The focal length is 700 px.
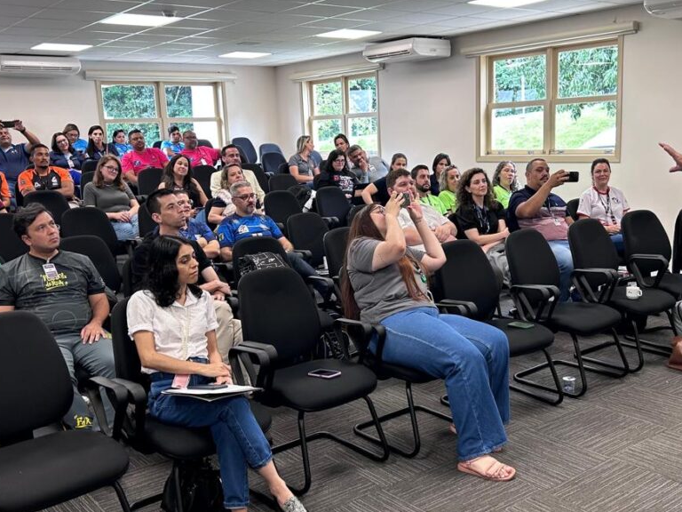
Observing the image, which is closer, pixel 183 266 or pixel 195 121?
pixel 183 266

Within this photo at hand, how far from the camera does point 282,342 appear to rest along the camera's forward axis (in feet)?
9.80

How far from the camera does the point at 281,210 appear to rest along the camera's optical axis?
19.1ft

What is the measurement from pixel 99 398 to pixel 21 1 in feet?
17.0

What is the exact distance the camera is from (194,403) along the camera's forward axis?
2.42 meters

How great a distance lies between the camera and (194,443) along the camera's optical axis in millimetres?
2333

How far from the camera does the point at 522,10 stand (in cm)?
727

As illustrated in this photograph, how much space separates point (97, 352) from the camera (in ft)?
10.2

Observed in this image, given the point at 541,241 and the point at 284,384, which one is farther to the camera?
the point at 541,241

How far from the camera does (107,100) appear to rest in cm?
1185

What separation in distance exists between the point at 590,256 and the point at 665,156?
3423mm

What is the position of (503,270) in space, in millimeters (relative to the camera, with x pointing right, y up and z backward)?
(1118, -100, -4747)

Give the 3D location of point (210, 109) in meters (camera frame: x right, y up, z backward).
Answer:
(-2.34, 2.62, -12.78)

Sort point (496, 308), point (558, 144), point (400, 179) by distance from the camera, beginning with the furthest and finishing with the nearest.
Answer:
point (558, 144)
point (400, 179)
point (496, 308)

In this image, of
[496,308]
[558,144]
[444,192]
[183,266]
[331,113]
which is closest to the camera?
[183,266]

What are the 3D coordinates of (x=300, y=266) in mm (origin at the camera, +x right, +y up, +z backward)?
(-250, -64, -4426)

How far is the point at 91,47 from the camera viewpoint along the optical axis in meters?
9.63

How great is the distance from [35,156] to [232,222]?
9.41ft

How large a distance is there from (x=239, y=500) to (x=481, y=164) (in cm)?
737

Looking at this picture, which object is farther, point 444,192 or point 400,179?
point 444,192

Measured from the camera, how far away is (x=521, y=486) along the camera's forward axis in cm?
274

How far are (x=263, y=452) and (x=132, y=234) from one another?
3.77 metres

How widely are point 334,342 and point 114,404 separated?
206 cm
